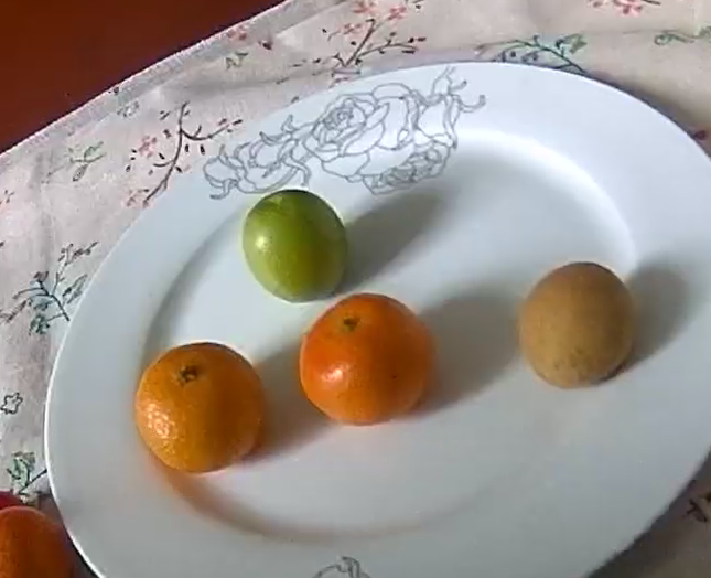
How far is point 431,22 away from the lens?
334 mm

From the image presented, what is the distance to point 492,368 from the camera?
20.5 cm

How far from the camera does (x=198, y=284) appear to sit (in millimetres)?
267

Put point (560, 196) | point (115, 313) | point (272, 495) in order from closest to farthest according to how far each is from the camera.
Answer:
point (272, 495), point (560, 196), point (115, 313)

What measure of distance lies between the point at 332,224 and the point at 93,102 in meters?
0.196

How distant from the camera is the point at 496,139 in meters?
0.262

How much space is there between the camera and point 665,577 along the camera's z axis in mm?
156

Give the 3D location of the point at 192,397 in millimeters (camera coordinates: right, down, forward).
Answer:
(-41, 27, 201)

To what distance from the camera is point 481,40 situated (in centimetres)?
31.2

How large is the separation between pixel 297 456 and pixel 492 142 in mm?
121

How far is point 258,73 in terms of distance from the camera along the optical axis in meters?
0.352

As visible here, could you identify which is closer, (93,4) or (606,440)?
(606,440)

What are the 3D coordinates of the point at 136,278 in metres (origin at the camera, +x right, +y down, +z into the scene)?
(-0.074, -0.005, 0.272)

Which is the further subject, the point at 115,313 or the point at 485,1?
the point at 485,1

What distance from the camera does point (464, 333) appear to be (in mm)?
216

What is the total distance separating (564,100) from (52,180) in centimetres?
22.4

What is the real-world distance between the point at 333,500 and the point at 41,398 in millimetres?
130

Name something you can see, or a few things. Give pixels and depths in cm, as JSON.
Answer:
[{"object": "white plate", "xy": [683, 203], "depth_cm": 20.9}, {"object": "green fruit", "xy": [295, 245], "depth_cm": 22.8}, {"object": "brown kiwi", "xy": [579, 322], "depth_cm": 18.1}]
